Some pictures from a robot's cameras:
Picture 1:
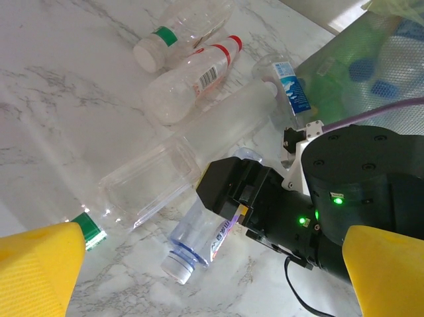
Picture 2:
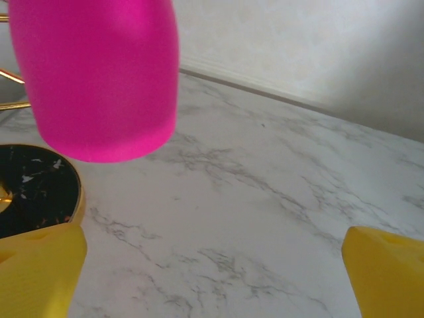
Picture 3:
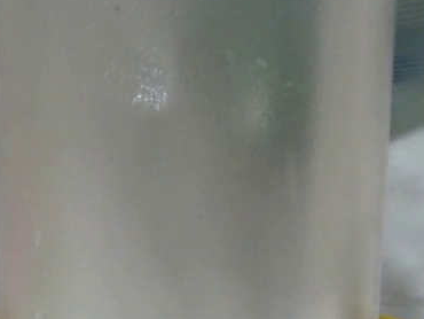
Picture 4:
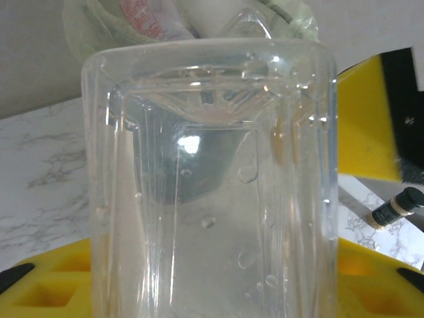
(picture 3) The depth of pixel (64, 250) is 5.1 centimetres.
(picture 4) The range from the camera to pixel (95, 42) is 23.3 centimetres.
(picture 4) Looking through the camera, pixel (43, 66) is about 49.3 centimetres away.
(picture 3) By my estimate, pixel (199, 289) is 5.0 centimetres from the camera.
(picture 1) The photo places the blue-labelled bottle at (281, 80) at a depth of 41.1 centimetres.
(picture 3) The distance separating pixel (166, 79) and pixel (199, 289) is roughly 2.4 centimetres.
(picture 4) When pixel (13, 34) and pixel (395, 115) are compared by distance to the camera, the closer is pixel (395, 115).
